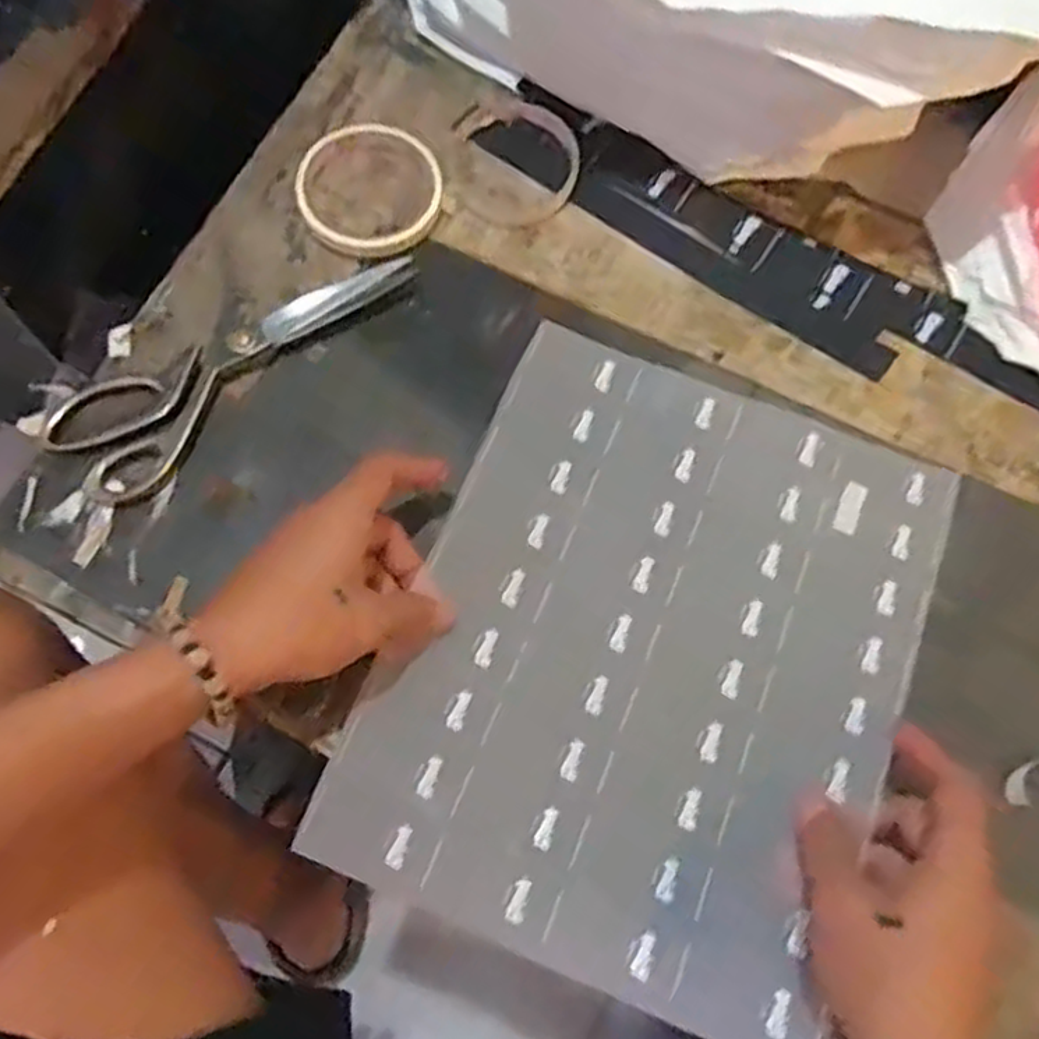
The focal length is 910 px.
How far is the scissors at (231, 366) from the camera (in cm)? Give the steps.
Opposite edges: (100, 504), (400, 256)
Real size across the view ≈ 22.8 cm
Apparent size = sqrt((400 - 100)^2 + (504 - 256)^2) = 389 px
Depth = focal length * real size / apparent size = 910 * 22.8 / 389 = 53.3 cm
